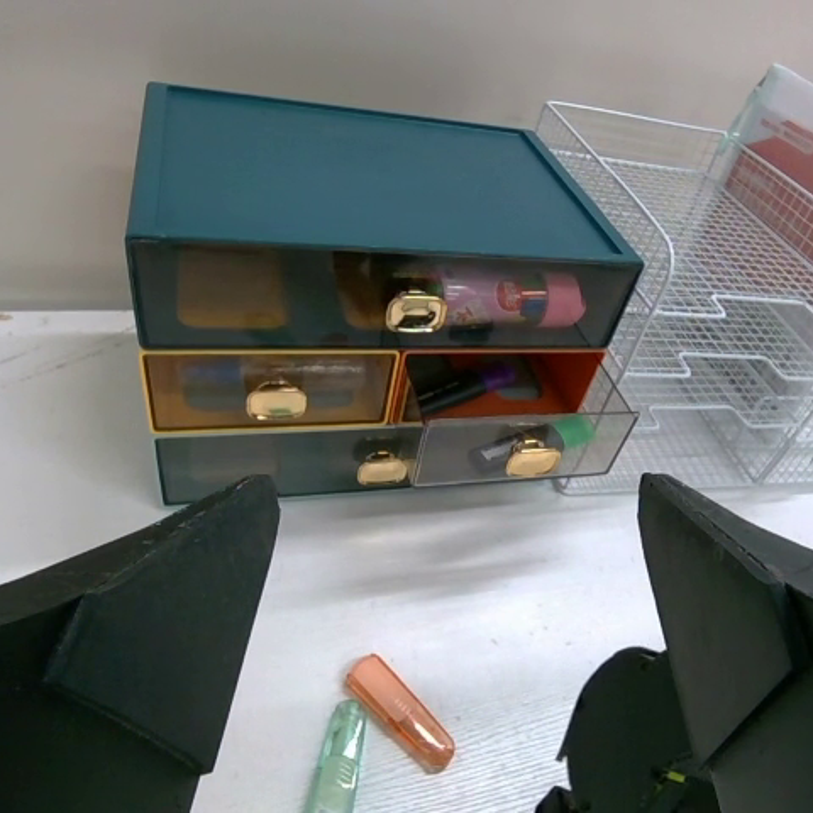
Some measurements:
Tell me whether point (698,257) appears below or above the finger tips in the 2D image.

above

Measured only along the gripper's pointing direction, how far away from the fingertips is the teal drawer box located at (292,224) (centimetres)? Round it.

26 centimetres

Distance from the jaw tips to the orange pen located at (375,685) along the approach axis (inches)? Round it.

2 inches

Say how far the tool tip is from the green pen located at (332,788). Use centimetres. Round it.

31 centimetres

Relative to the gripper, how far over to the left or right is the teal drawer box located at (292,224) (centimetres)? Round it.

10 centimetres left

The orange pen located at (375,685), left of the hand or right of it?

left

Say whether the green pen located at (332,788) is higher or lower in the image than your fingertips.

lower

